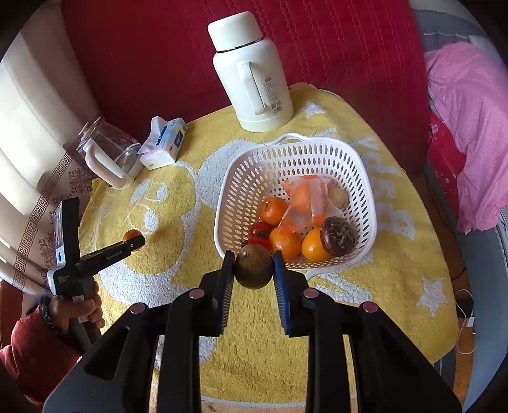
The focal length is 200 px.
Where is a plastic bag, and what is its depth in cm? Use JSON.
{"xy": [311, 205], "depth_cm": 21.3}
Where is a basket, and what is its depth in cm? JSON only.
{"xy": [254, 175], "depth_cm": 27.4}
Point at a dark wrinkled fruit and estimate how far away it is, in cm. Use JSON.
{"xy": [336, 233], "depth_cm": 17.8}
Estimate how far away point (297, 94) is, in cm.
40.6
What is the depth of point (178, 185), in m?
0.37
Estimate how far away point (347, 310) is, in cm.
6.8
